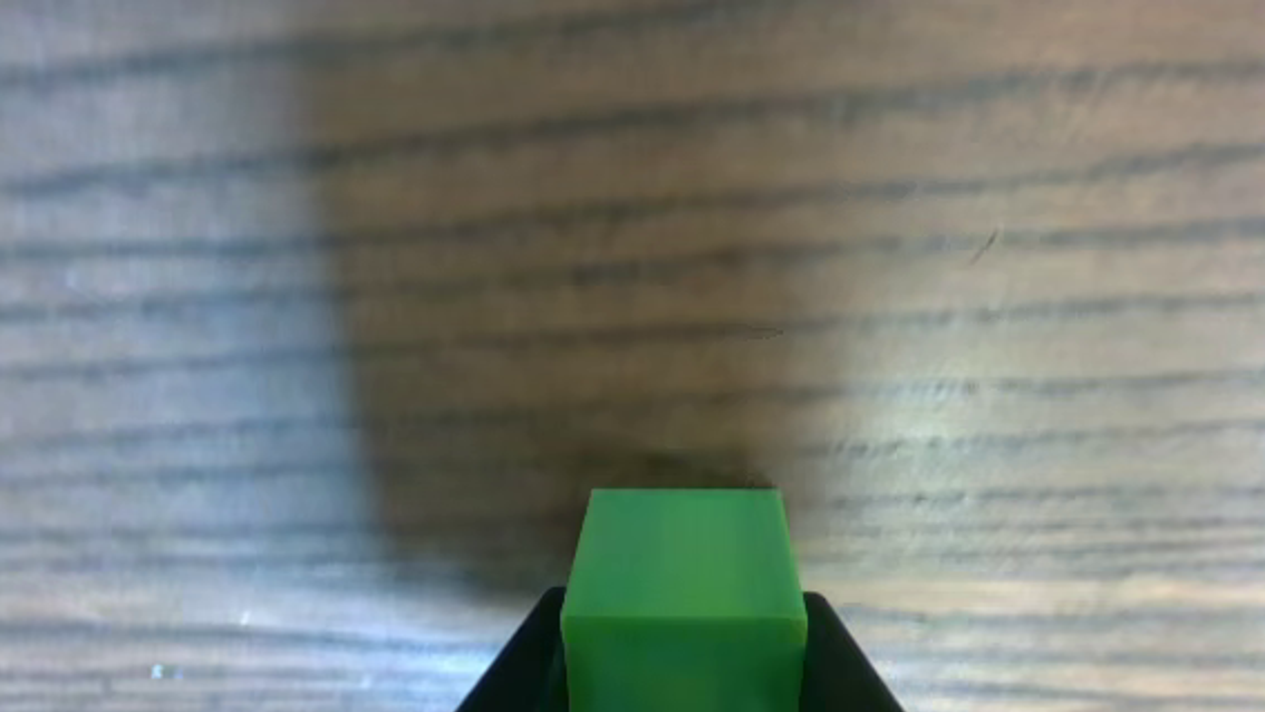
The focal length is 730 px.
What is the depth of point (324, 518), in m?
0.104
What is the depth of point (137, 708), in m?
0.116
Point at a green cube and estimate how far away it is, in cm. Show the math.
Position in the image: (686, 614)
Opposite edges: (563, 636), (803, 638)
Span in the image = √((803 − 563)² + (638 − 636)²) = 240 px
Real span ≈ 2.4 cm
Distance = focal length × real span ÷ span in the image = 730 × 2.4 ÷ 240 = 7.3 cm
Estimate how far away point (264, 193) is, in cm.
8.8
